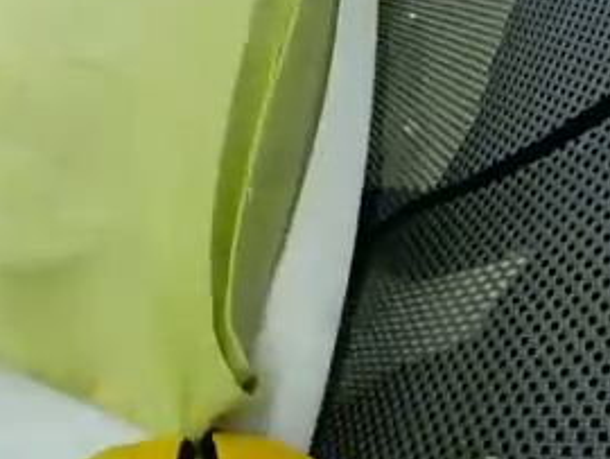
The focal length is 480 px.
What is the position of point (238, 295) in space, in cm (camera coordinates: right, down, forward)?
(-1.9, 1.9, 13.9)

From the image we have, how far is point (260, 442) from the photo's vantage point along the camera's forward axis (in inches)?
4.15

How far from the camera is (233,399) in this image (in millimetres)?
122

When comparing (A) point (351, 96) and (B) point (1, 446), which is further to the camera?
(A) point (351, 96)

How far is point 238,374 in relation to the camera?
12.6 centimetres

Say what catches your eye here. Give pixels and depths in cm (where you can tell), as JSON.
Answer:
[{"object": "black cable", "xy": [590, 116]}, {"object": "yellow-green garment", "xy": [19, 89], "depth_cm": 15.0}]

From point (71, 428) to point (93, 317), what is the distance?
0.036m

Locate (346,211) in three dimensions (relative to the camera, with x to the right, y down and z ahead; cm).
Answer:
(1.4, -0.6, 16.0)

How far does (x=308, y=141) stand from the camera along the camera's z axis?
164 mm

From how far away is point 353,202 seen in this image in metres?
0.161

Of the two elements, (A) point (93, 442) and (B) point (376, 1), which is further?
(B) point (376, 1)

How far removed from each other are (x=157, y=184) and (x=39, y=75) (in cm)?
6.7

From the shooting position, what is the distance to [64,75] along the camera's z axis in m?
0.155

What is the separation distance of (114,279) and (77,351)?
25 millimetres

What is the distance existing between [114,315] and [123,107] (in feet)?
0.238

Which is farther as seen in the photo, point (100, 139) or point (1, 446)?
point (100, 139)

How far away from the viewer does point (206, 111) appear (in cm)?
15.8

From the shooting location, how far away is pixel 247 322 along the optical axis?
14.1 centimetres
